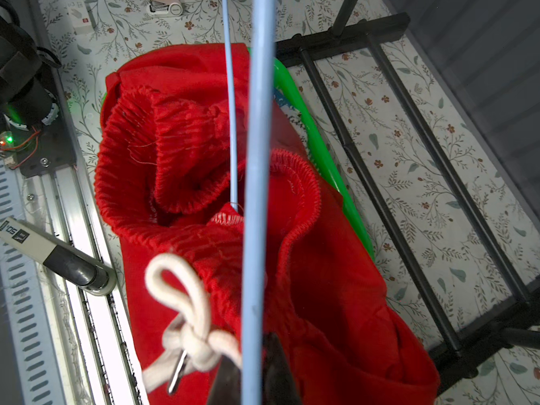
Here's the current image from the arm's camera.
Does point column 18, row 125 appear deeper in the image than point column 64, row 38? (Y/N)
N

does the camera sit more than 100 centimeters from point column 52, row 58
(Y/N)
N

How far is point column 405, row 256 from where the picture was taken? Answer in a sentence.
It's about 43.8 centimeters away.

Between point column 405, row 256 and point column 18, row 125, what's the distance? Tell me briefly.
roughly 61.4 centimeters

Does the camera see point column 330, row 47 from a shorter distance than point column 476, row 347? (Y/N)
N

